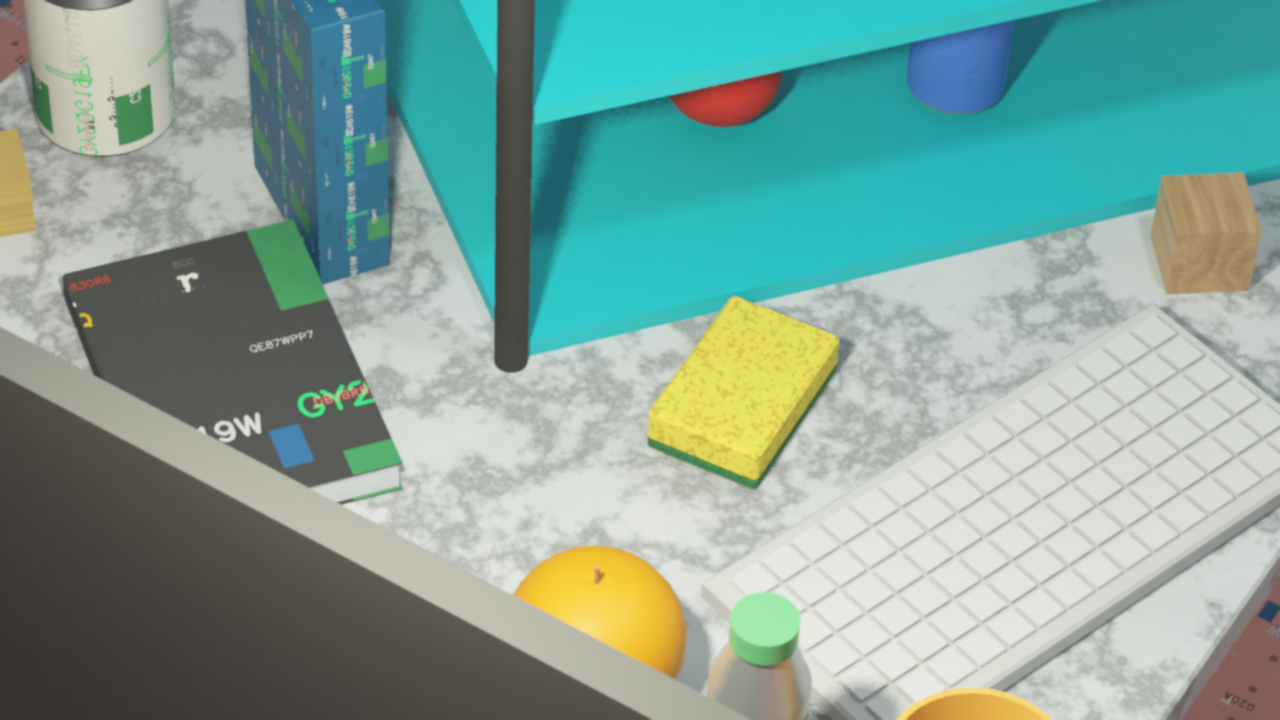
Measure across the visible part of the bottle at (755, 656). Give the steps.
True size ≈ 3.7 cm
Edges: (716, 656), (803, 656)
Size in pixels = 803 − 716 = 87 px
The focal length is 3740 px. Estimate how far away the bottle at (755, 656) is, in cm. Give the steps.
Distance from the camera = focal length × true size ÷ size in pixels = 3740 × 3.7 ÷ 87 = 159.1 cm
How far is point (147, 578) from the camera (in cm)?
148.3
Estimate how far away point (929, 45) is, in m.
1.96
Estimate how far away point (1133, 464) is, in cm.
181.5
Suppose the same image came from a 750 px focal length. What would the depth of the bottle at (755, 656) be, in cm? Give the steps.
Distance from the camera = focal length × true size ÷ size in pixels = 750 × 3.7 ÷ 87 = 31.9 cm
